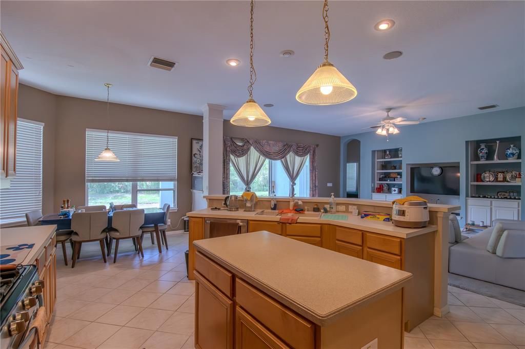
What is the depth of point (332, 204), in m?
3.363
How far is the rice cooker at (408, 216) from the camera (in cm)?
229.3
